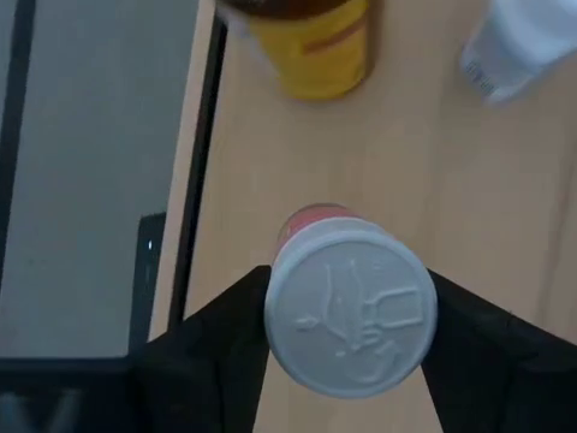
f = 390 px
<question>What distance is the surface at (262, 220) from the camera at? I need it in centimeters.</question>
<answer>Approximately 22.9 cm.</answer>
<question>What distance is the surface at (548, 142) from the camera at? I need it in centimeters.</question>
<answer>Approximately 19.7 cm.</answer>
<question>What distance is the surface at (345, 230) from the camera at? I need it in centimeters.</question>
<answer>Approximately 8.5 cm.</answer>
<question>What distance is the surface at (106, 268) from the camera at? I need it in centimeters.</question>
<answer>Approximately 122.3 cm.</answer>
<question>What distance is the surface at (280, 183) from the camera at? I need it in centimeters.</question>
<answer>Approximately 22.6 cm.</answer>
